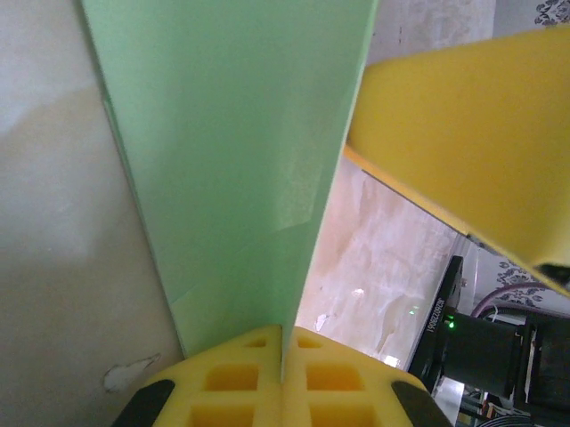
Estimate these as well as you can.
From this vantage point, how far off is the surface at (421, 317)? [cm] about 29.6 centimetres
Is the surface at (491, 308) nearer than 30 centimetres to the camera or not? no
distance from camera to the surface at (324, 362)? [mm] about 72 millimetres
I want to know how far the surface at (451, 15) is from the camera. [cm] about 23.2 centimetres
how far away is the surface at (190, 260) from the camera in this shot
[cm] about 7.4 centimetres
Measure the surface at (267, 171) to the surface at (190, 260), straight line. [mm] about 26 millimetres
